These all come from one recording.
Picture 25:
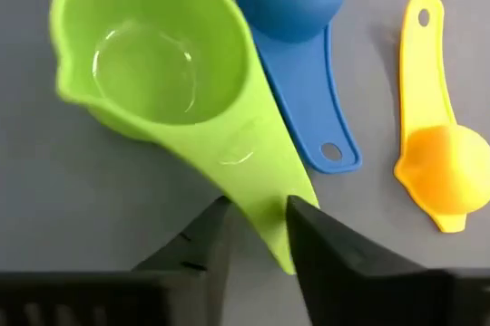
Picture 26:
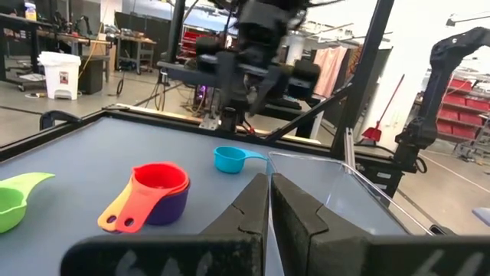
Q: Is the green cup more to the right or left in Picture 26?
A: left
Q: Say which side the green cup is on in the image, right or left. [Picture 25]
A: left
